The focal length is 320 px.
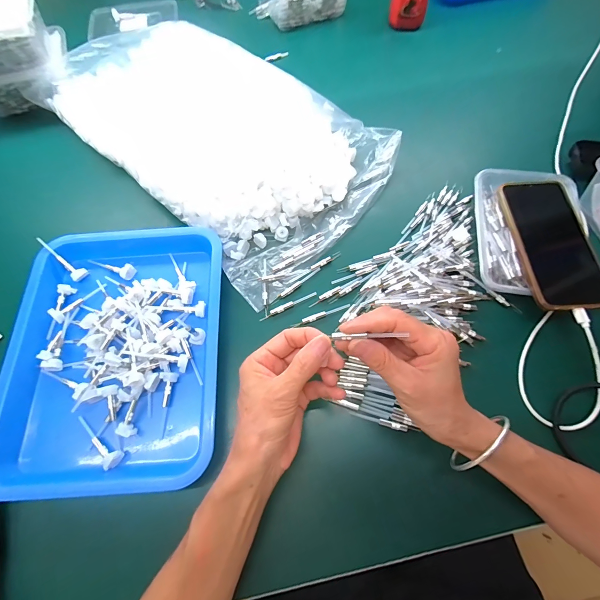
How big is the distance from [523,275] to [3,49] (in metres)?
0.755

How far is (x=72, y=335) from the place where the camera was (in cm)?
37.1

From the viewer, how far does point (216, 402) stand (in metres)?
0.321

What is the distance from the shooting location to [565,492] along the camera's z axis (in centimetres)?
24.9

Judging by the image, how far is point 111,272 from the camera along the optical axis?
40.5 cm

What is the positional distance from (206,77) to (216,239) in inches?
11.31

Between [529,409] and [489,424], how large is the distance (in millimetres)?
105

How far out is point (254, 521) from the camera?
25.6cm

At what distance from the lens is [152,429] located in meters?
0.338

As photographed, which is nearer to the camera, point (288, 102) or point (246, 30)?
point (288, 102)

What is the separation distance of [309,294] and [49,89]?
1.638ft

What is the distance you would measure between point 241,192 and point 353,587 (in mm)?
487

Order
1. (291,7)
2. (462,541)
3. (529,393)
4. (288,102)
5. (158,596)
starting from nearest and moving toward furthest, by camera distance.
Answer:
1. (158,596)
2. (462,541)
3. (529,393)
4. (288,102)
5. (291,7)

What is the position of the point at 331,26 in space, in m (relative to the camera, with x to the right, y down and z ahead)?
(0.061, -0.538, 0.637)

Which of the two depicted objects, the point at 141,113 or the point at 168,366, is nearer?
the point at 168,366

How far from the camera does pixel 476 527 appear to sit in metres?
0.297

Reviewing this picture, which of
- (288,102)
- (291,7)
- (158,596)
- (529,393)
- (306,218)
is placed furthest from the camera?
(291,7)

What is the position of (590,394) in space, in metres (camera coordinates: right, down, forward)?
(0.294, 0.095, 0.328)

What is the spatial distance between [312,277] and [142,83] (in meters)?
0.417

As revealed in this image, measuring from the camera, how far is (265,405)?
24.6cm

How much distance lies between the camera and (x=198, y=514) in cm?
24.5

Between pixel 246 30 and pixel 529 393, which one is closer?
pixel 529 393

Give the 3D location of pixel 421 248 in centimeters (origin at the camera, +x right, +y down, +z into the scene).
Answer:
(15.3, -6.5, 40.5)
